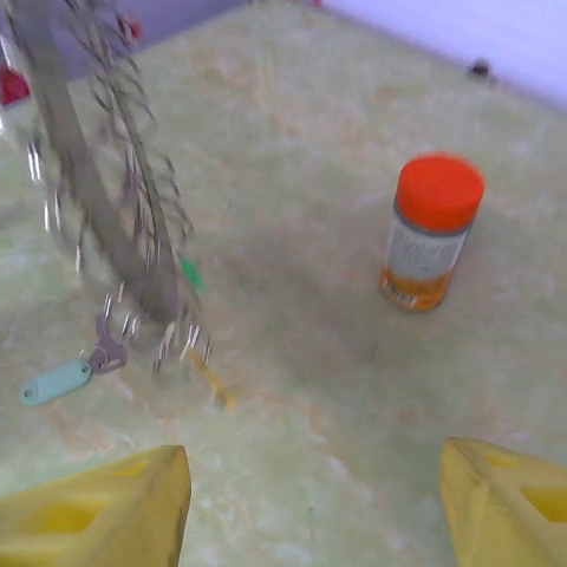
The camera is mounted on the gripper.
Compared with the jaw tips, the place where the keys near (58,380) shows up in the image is higher.
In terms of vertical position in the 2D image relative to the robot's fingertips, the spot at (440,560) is further down.
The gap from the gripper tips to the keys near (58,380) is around 11.4 inches.
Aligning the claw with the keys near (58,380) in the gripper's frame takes 6.9 inches left and 4.9 inches down.
